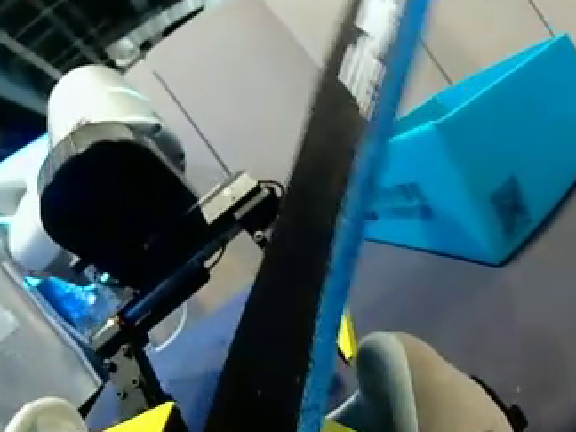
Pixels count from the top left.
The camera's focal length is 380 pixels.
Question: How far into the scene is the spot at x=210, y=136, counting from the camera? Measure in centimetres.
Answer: around 182.8 centimetres

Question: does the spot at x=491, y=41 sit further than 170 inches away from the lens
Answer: no

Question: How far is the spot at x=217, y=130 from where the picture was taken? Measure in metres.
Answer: around 1.822 metres

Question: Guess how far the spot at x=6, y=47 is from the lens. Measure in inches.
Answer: around 146.6 inches

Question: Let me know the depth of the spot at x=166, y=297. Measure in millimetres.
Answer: around 199 millimetres

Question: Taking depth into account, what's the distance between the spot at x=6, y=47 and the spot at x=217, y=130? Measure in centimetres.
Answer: around 441.0 centimetres

